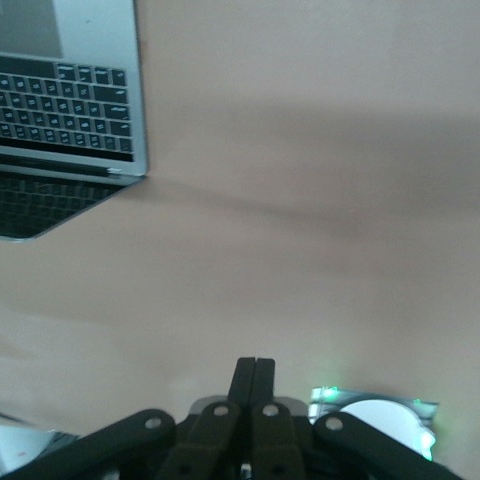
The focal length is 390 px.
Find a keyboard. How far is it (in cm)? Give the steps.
Position in the image: (19, 102)
Endpoints: (41, 149), (51, 61)
Apparent size = √((51 - 41)² + (149 - 61)²) = 89 px
True size ≈ 10.5 cm
Depth = focal length × true size / apparent size = 390 × 10.5 / 89 = 46.0 cm
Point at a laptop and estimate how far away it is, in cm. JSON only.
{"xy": [53, 127], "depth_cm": 45.3}
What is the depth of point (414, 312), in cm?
53.2
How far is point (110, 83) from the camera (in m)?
0.42
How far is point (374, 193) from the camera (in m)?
0.46
